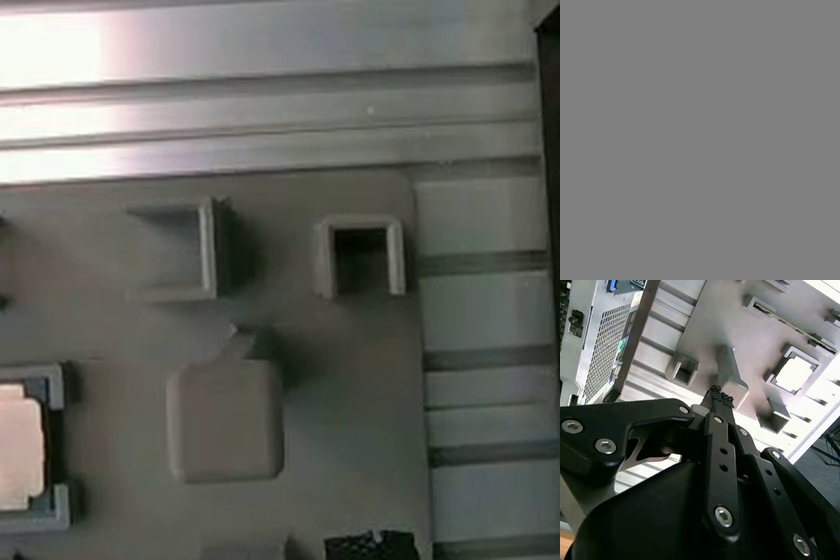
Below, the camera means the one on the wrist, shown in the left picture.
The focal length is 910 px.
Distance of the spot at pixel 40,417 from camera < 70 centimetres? yes
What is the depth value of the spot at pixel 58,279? around 37.6 centimetres
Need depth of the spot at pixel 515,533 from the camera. around 38.0 centimetres
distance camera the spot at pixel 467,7 around 37.3 centimetres
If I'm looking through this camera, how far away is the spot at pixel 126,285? around 37.5 centimetres
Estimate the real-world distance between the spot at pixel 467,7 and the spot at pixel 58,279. around 20.5 centimetres
